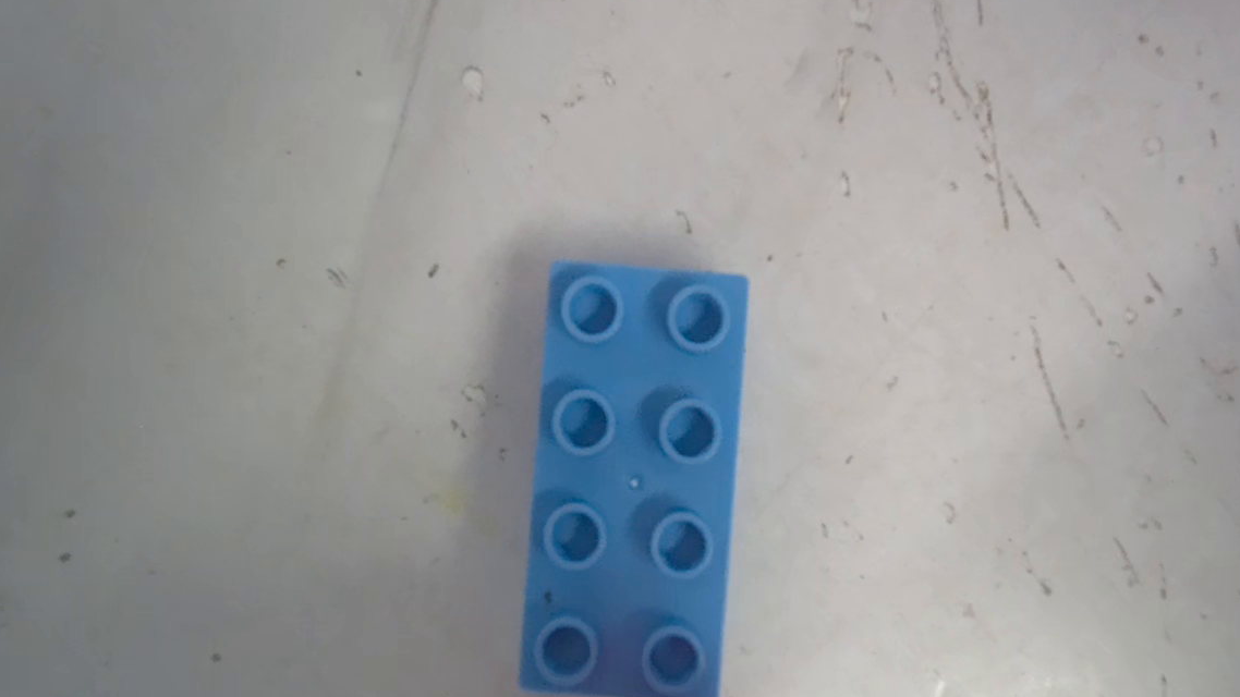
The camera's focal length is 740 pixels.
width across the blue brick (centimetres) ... 3
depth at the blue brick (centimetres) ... 11
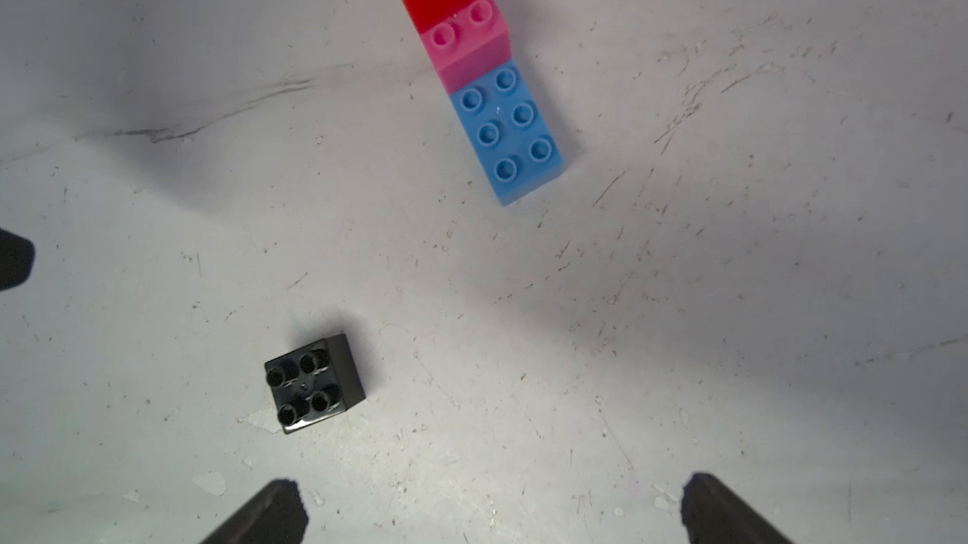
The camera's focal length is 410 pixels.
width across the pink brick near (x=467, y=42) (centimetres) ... 3
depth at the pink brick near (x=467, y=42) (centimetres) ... 16
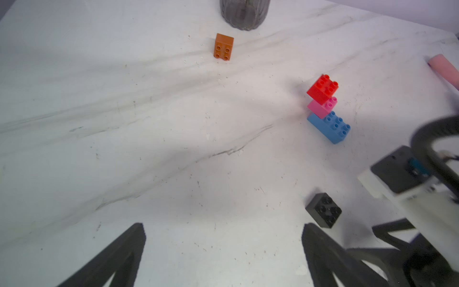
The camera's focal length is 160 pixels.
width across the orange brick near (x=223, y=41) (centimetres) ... 3
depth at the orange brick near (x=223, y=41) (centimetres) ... 28
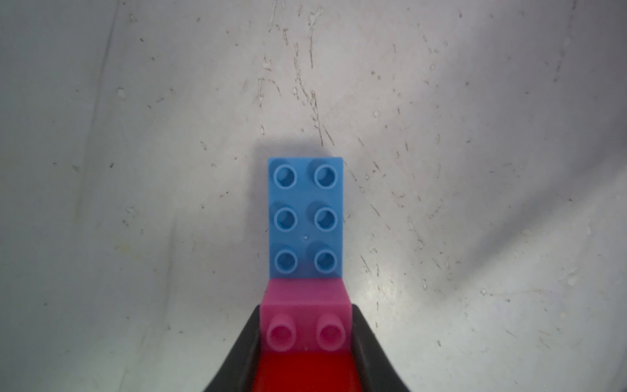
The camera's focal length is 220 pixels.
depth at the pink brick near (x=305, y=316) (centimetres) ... 8
